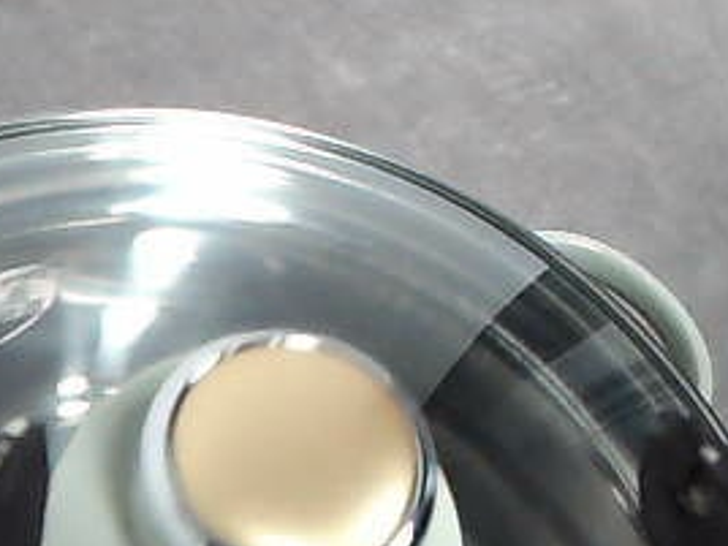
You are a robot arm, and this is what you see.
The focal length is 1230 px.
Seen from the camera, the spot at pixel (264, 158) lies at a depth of 30 centimetres.
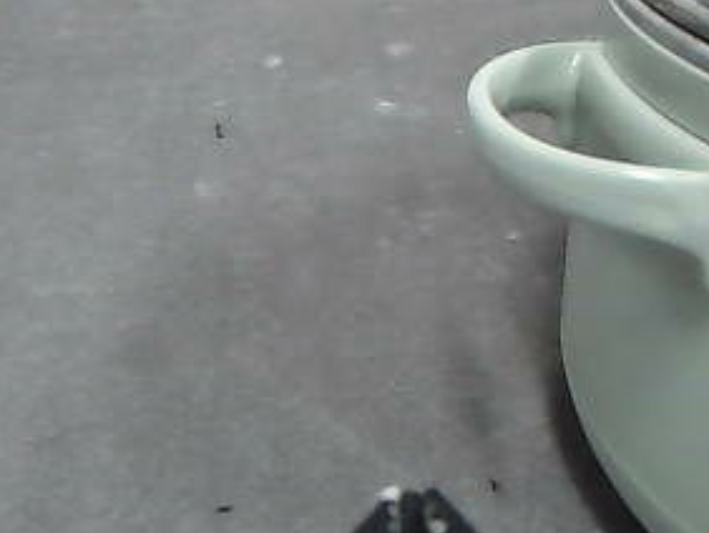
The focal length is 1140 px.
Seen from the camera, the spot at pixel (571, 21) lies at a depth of 61 centimetres.
